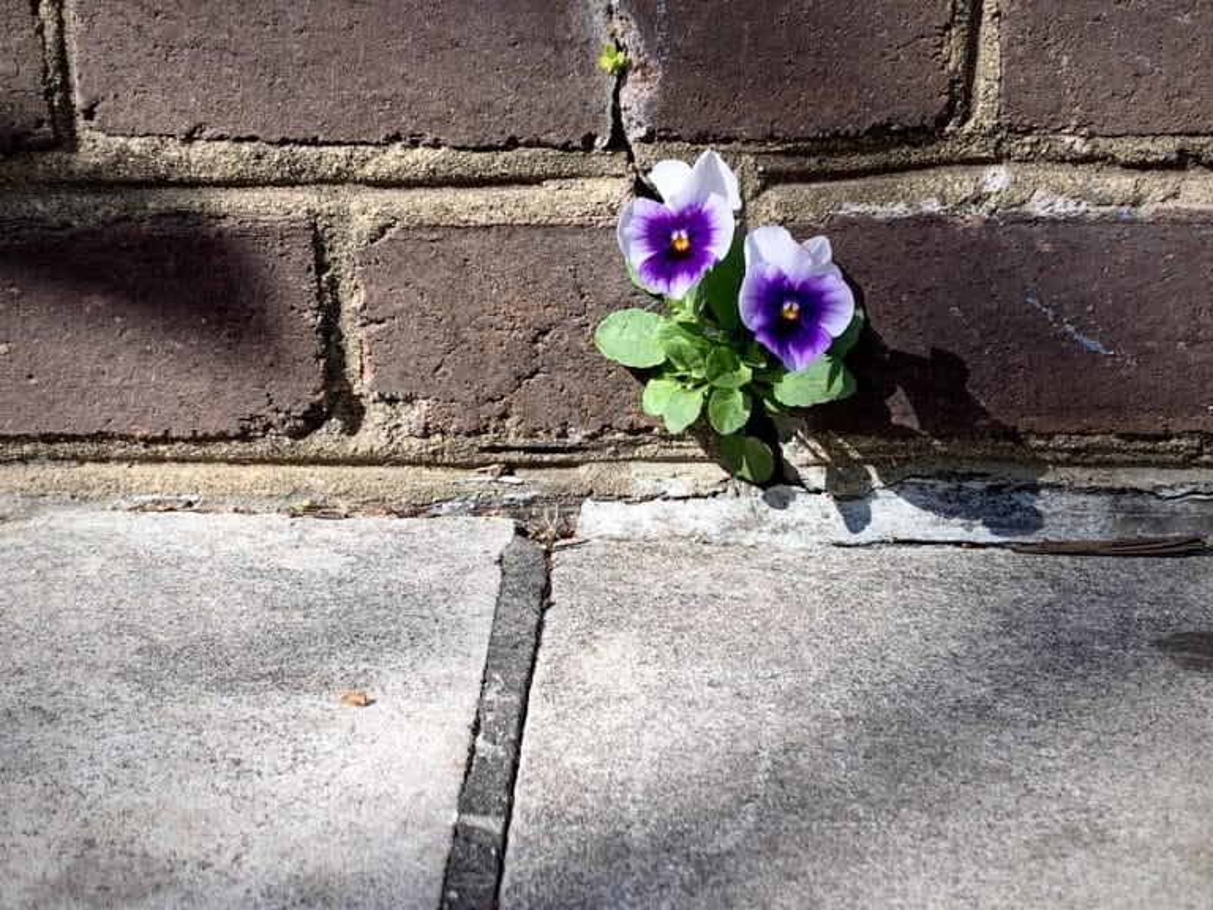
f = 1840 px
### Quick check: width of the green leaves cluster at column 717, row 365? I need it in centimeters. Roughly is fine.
Probably around 8 cm.

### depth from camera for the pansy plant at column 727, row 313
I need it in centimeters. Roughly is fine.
The camera is 62 cm from the pansy plant at column 727, row 313.

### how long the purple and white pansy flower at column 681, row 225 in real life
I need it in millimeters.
Probably 48 mm.

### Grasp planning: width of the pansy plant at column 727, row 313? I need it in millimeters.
Approximately 78 mm.

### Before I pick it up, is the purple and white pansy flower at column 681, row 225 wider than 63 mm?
no

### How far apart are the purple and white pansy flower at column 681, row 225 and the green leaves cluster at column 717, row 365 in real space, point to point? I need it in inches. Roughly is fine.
Straight line: 2 in.

